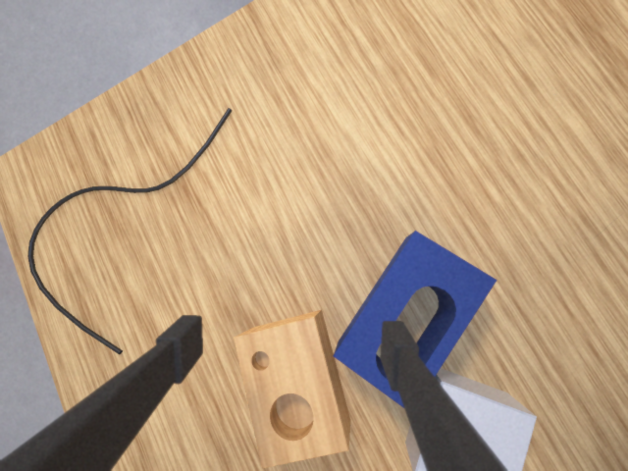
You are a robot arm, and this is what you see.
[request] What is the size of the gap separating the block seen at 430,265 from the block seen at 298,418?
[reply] 0.5 cm
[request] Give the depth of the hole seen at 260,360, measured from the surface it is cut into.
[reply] 0.7 cm
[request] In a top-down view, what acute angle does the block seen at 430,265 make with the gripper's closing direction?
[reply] 58°
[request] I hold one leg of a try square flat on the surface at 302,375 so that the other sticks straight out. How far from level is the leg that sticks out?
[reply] 90°
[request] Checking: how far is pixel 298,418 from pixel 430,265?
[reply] 10.5 cm
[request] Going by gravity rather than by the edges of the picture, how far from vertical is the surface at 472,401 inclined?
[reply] 89°
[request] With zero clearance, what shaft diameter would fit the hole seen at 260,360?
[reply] 1.0 cm
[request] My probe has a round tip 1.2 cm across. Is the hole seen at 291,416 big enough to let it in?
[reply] Yes
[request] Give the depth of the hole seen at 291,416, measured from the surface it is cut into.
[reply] 1.2 cm
